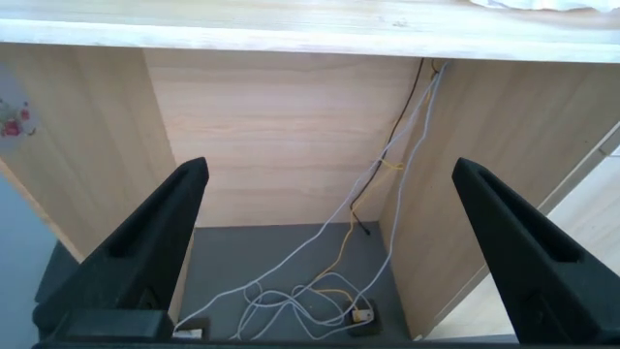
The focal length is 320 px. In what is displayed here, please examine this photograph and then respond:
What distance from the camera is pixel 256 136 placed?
95.1 cm

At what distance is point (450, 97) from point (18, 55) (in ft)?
2.651

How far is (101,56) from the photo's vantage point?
1.885 ft

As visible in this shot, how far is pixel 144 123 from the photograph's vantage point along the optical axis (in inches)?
29.92

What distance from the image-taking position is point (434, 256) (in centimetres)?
89.3

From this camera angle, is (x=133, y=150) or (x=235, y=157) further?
(x=235, y=157)

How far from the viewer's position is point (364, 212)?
4.119ft

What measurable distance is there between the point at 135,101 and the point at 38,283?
0.749 m

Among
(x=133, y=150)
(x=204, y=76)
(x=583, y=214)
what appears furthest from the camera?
(x=204, y=76)

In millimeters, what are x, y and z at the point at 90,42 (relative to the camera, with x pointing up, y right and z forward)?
(113, -177, 257)

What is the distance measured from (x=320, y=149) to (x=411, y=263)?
1.511 ft

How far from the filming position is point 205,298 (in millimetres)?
1086

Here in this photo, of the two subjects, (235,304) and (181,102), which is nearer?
(181,102)

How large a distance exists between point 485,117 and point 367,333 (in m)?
0.743

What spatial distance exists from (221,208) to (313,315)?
488 mm

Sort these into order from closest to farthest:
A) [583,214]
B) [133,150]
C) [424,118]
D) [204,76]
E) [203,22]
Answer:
1. [203,22]
2. [583,214]
3. [133,150]
4. [204,76]
5. [424,118]

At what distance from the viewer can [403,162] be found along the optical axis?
3.449ft

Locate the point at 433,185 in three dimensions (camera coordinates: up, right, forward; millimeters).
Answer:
(-9, 335, 888)

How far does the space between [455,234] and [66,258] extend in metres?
1.189

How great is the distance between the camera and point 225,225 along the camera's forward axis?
124.0cm

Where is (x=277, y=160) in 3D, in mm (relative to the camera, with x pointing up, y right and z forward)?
(69, -107, 1031)

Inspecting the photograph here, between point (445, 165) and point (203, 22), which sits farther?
point (445, 165)

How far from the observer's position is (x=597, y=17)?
35.5 centimetres
